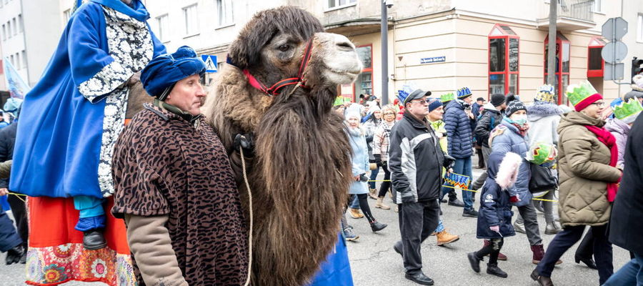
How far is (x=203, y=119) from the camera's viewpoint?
2.05 m

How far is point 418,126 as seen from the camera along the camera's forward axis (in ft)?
17.2

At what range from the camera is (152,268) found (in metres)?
1.65

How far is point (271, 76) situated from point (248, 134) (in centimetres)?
29

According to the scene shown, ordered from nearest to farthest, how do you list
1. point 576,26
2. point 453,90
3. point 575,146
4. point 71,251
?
1. point 71,251
2. point 575,146
3. point 453,90
4. point 576,26

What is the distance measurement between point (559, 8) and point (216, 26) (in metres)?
15.6

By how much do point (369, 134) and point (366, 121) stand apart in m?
0.46

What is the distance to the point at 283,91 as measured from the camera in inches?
81.4

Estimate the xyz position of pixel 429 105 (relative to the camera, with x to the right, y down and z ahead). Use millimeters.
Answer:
(1599, -554, 6594)

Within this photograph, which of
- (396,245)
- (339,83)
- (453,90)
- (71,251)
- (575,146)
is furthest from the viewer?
(453,90)

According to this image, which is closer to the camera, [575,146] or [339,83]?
[339,83]

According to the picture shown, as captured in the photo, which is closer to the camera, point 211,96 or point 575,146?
point 211,96

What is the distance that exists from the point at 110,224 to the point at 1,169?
121 inches

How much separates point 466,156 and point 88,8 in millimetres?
7429

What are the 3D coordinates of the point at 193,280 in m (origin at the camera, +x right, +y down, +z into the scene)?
(-0.52, 0.56, 1.81)

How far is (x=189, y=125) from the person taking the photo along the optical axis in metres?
1.89

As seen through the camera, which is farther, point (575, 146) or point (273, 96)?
point (575, 146)

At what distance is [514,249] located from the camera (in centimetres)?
607

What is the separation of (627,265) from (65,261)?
4.01 m

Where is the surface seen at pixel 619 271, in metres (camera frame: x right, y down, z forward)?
(2.44, 1.05, 3.66)

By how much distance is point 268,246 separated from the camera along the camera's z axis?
2053mm

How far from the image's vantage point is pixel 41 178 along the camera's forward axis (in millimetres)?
2270

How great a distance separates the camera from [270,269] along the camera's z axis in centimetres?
207
